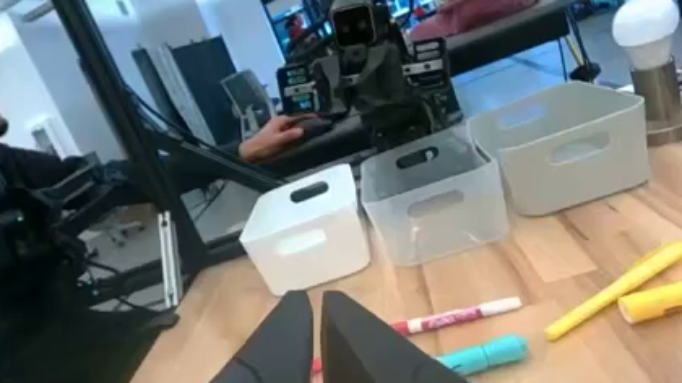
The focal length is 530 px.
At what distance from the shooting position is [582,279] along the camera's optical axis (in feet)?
1.46

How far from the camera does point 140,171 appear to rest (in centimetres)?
75.2

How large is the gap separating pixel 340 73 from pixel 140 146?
13.66 inches

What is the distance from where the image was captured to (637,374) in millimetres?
335

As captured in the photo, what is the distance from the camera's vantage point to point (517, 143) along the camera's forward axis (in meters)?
0.72

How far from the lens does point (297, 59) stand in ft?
1.98

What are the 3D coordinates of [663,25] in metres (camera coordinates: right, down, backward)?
(0.330, -0.171, -0.608)

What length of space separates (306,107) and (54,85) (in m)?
5.08

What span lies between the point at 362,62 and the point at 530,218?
23.8 centimetres

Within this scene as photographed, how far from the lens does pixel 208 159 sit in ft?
2.47

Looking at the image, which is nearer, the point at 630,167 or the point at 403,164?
the point at 630,167

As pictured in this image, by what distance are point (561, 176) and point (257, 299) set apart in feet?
1.17

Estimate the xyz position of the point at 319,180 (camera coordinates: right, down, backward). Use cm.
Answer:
(-3.4, -1.4, -75.3)

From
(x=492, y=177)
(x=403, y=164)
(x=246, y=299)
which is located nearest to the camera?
(x=492, y=177)

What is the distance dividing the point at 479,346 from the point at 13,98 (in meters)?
5.31

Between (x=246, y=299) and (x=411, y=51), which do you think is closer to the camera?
(x=411, y=51)

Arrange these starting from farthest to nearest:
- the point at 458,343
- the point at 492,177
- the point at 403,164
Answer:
the point at 403,164, the point at 492,177, the point at 458,343

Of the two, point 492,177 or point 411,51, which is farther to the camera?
point 411,51

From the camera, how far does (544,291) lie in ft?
1.47

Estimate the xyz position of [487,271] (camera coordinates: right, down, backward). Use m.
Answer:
(0.132, 0.075, -0.504)

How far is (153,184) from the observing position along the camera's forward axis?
0.76 m

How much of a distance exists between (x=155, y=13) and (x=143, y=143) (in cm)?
436.2

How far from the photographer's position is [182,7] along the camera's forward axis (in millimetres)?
4613
